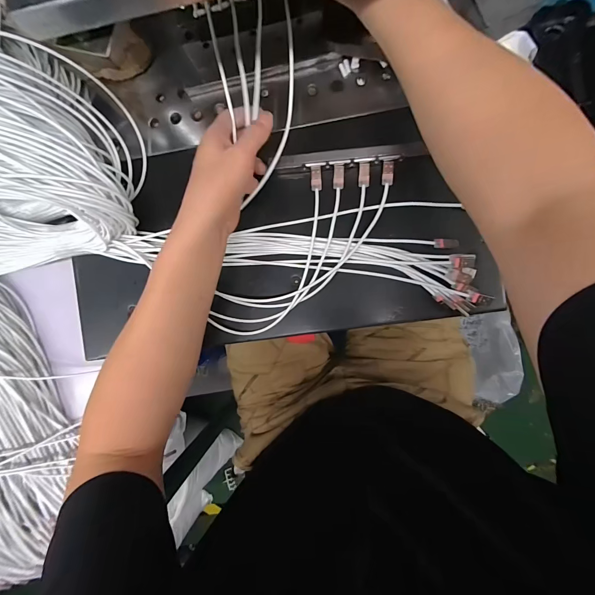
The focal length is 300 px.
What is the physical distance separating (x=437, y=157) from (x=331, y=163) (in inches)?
4.86

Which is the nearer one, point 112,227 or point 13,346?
point 112,227

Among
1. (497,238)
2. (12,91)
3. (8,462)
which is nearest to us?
(497,238)

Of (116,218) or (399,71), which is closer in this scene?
(399,71)

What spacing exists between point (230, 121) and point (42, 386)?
1.477ft

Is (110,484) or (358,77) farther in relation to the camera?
(358,77)

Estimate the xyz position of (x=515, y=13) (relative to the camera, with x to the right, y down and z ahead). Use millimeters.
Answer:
(211, -274, 287)

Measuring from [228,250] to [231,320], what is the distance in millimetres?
87

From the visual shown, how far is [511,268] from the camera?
228 millimetres

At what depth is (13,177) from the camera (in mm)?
279

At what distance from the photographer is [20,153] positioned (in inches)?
10.94

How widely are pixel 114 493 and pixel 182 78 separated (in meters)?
0.53

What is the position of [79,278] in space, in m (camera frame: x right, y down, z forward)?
(-0.299, -0.026, 0.411)

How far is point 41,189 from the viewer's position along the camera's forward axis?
0.28 meters

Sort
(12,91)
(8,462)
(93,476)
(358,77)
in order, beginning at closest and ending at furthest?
(93,476) < (12,91) < (358,77) < (8,462)

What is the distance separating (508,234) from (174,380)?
324 mm

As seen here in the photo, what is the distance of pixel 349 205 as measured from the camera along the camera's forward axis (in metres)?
0.36

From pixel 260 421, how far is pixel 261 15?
57.1 cm

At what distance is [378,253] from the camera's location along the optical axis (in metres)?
0.36

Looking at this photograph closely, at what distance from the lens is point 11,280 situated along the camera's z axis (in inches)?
17.76

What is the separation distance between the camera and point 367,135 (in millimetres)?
468

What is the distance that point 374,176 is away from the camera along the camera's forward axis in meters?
0.35

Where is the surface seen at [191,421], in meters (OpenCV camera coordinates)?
(-0.335, 0.392, 0.946)
